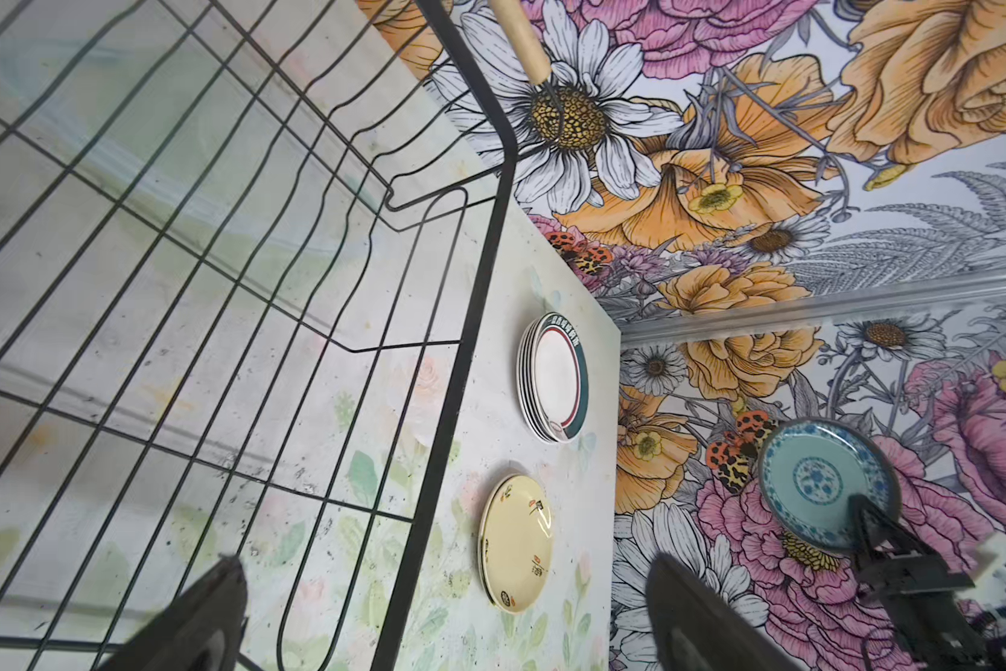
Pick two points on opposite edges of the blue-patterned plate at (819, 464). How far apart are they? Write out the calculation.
Real size ≈ 14.3 cm
Edges: (776, 516), (875, 446)
Apparent size = √((875 - 776)² + (516 - 446)²) = 121 px
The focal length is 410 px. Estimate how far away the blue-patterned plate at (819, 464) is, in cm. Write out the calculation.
Distance from the camera = focal length · real size / apparent size = 410 · 14.3 / 121 = 48.5 cm
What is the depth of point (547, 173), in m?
0.606
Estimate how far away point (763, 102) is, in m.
0.463
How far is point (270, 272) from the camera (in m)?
0.329
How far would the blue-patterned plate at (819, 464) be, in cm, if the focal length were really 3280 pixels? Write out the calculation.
Distance from the camera = focal length · real size / apparent size = 3280 · 14.3 / 121 = 387.6 cm
